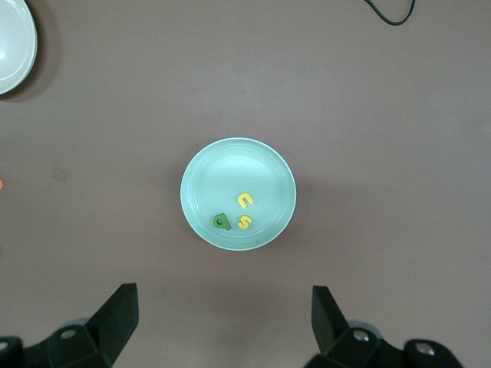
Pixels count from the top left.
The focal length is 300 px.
Along the tool axis, the blue plate at pixel (x=238, y=185) sits beyond the tool tip by 0.368 meters.
In the wrist camera image, the vertical offset of the blue plate at pixel (x=238, y=185) from the gripper's pointing line is 0.016 meters up.
